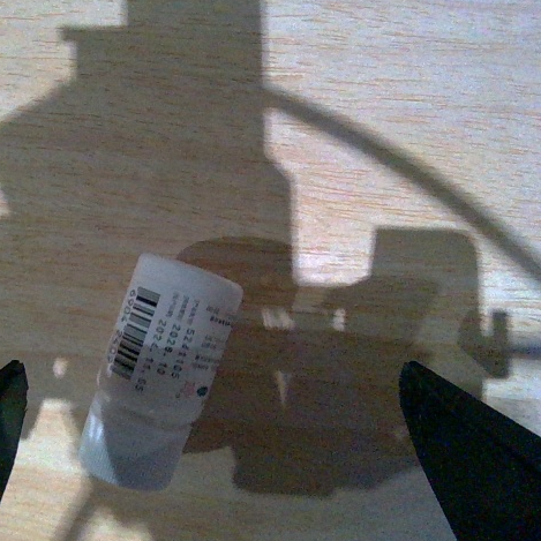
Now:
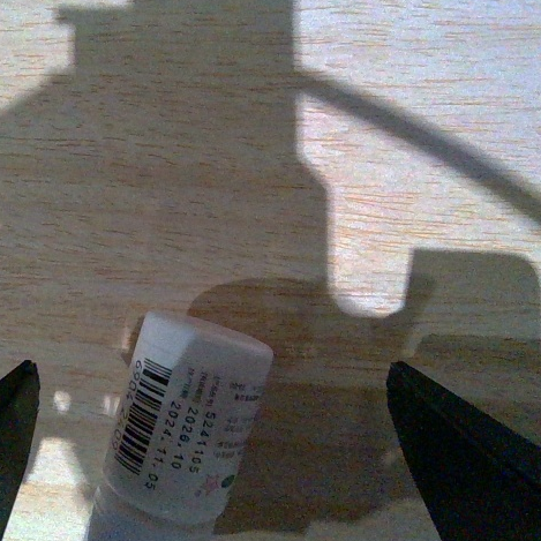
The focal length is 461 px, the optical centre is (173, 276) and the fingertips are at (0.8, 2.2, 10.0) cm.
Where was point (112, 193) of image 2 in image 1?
[112, 160]
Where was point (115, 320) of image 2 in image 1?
[112, 268]
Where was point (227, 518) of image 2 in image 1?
[201, 437]
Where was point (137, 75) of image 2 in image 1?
[138, 63]
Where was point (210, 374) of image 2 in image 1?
[191, 298]
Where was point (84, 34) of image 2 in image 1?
[89, 38]
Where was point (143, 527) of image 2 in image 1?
[133, 426]
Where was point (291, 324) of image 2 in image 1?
[261, 275]
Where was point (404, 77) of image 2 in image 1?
[359, 76]
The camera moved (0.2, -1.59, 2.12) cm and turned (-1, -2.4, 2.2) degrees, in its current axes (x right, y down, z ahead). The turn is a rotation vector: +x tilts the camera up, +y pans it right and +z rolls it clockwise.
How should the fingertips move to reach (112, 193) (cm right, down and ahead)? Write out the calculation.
In image 1: (112, 160)
Lens distortion: small
Corrected for the turn = (112, 160) rotated by (1, 2.4, -2.2) degrees = (127, 154)
Parallax in y = 154 - 193 = -39 px
Pixels from centre = 154 - 276 = -122 px
Depth = (focal length × move down - pixels from centre × move ahead) / parallax = (461 × (-1.59) - (-122) × 2.12) / (-39) = (-732.99 - (-258.64)) / (-39) = -474.35 / (-39) = 12.2 cm
Right of the camera = (x - centre x) × depth / focal length = (112 - 173) × 12.2 / 461 = -1.6 cm
Down from the camera = (y - centre y) × depth / focal length = (193 - 276) × 12.2 / 461 = -2.2 cm
From the fingertips = (right, down, depth) - fingertips = (-1.6, -2.2, 12.2) - (0.8, 2.2, 10.0) = (-2.4, -4.4, 2.2) cm
Between the fingers? no
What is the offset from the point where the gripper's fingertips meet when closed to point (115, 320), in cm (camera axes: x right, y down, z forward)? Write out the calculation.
In image 1: (112, 268)
Lens distortion: small
Corrected for the turn = (112, 268) rotated by (1, 2.4, -2.2) degrees = (131, 262)
Parallax in y = 262 - 320 = -58 px
Pixels from centre = 262 - 276 = -14 px
Depth = (focal length × move down - pixels from centre × move ahead) / parallax = (461 × (-1.59) - (-14) × 2.12) / (-58) = (-732.99 - (-29.68)) / (-58) = -703.31 / (-58) = 12.1 cm
Right of the camera = (x - centre x) × depth / focal length = (115 - 173) × 12.1 / 461 = -1.5 cm
Down from the camera = (y - centre y) × depth / focal length = (320 - 276) × 12.1 / 461 = 1.2 cm
From the fingertips = (right, down, depth) - fingertips = (-1.5, 1.2, 12.1) - (0.8, 2.2, 10.0) = (-2.3, -1.0, 2.1) cm
Between the fingers? no
